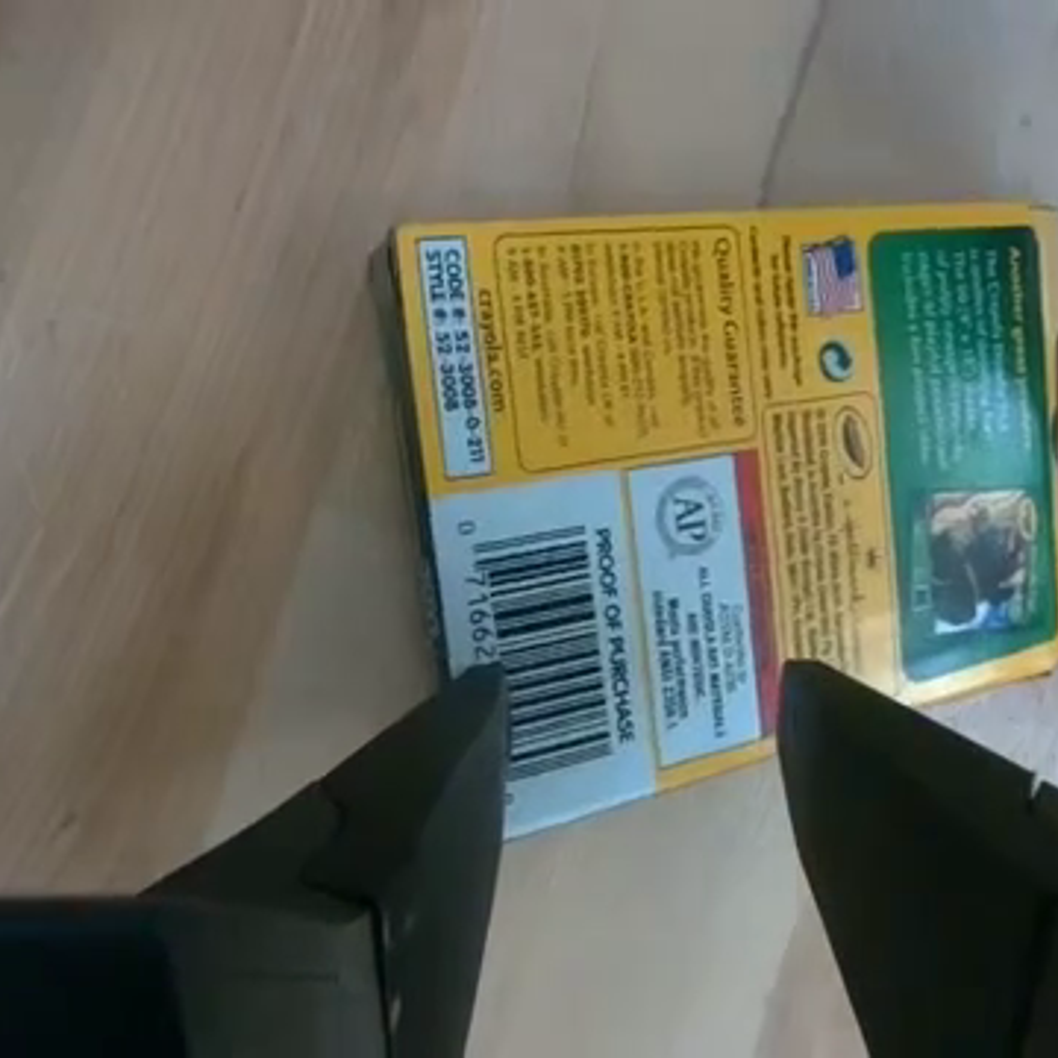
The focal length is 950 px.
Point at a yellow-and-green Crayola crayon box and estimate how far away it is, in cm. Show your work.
Location: (733, 398)
Edge pixels: (720, 215), (747, 758)
Size in pixels = sqrt((747 - 720)^2 + (758 - 215)^2) = 544 px
Actual size: about 7.1 cm
Distance from the camera = focal length * actual size / size in pixels = 950 * 7.1 / 544 = 12.4 cm
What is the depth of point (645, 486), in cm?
11.8
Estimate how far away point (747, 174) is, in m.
0.129
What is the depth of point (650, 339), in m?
0.118
